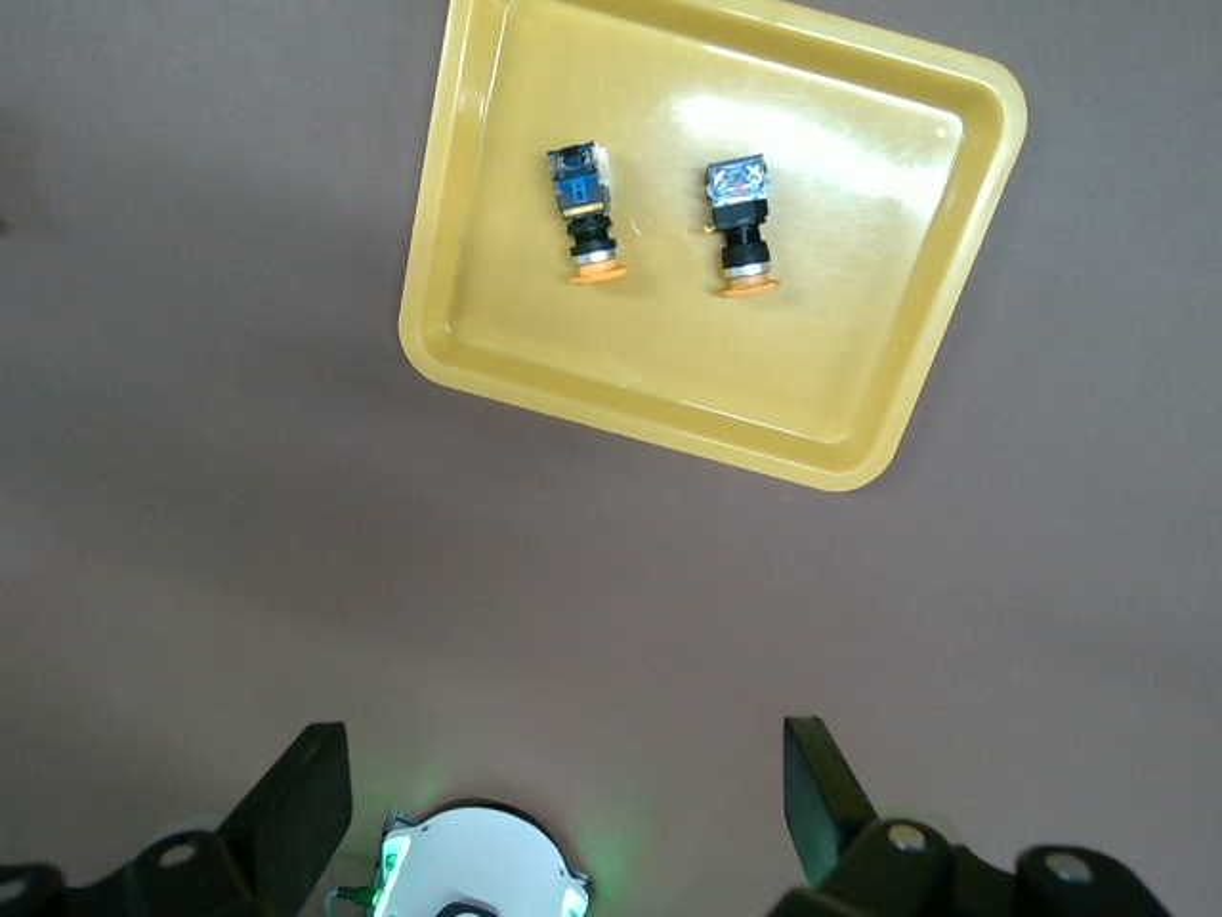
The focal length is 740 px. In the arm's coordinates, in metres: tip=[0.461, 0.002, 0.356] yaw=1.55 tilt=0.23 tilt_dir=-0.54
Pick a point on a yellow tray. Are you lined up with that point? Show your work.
Yellow tray: at (888, 134)
Where the gripper would land: (655, 383)
Offset right in the image ~ 0.140 m
Offset up in the image ~ 0.154 m
Image right, in the arm's axes = (cos(yaw), sin(yaw)) = (cos(1.55), sin(1.55)) = (0.021, 1.000)
Image up, in the arm's axes = (-sin(yaw), cos(yaw)) = (-1.000, 0.021)
Move = offset right * image right + offset up * image up = 0.140 * (0.021, 1.000) + 0.154 * (-1.000, 0.021) = (-0.151, 0.143) m
Goal = tip + move = (0.461, 0.002) + (-0.151, 0.143) = (0.310, 0.145) m
Length of the move = sqrt((-0.151)**2 + 0.143**2) = 0.208 m
Lined up (within 0.02 m)? 0.208 >= 0.02, so no
